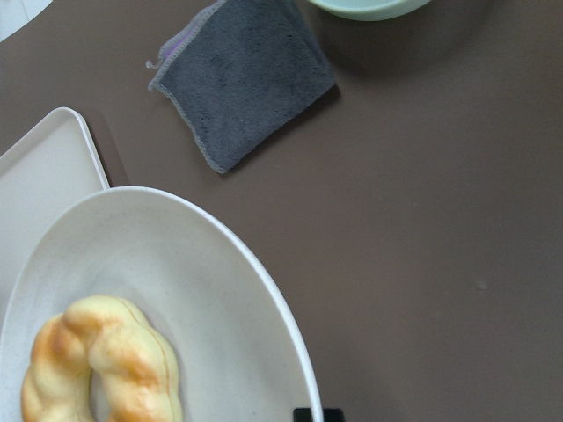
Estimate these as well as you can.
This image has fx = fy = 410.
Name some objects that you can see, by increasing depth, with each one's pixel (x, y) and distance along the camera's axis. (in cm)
- bread ring: [137, 369], 17.9 cm
- gray cloth: [239, 70], 33.0 cm
- white tray: [55, 164], 42.1 cm

